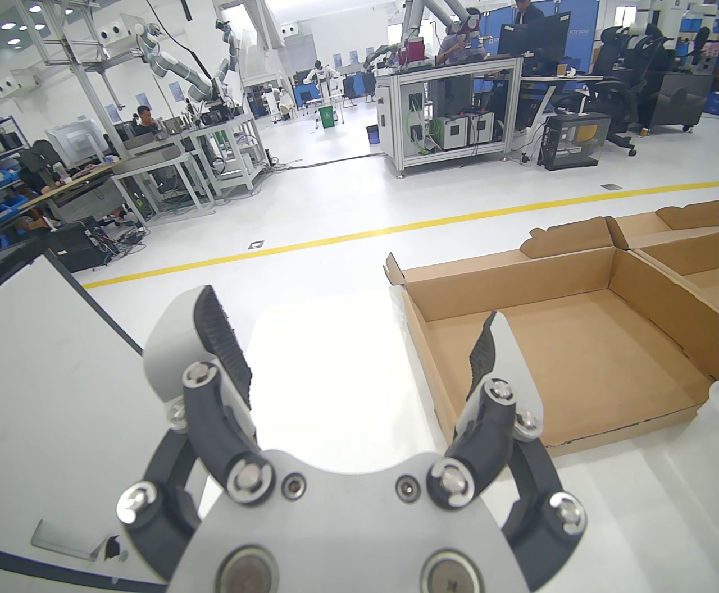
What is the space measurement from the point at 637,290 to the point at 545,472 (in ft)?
1.424

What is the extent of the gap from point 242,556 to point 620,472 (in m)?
0.336

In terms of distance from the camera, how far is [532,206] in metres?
1.982

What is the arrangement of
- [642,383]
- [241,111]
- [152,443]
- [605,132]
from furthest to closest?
[241,111]
[605,132]
[152,443]
[642,383]

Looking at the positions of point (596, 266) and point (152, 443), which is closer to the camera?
point (596, 266)

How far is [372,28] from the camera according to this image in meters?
5.048

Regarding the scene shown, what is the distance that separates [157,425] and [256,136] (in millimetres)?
4268

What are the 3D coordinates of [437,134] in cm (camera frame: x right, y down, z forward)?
(90.4, -172.7, 274.7)

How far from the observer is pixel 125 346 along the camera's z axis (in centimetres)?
49.5

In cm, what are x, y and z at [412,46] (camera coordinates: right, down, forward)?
(56.9, -233.4, 234.2)

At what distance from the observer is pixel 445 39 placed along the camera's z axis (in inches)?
103.59

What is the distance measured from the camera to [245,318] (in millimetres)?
1622

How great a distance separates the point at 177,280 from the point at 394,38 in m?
6.207

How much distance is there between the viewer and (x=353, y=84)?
573.8 centimetres

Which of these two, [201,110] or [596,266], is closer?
[596,266]

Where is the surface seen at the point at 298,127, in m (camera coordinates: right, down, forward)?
(-1.136, -3.764, 5.760)

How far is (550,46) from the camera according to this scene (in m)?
2.034

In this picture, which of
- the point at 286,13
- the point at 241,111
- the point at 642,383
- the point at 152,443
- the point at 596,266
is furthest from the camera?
the point at 286,13

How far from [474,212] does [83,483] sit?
237.9 centimetres

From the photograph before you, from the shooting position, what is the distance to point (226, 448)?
6.6cm

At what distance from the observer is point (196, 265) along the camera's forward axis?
2.219 m

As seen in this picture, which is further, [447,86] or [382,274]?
[447,86]

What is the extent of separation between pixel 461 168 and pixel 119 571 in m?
3.319
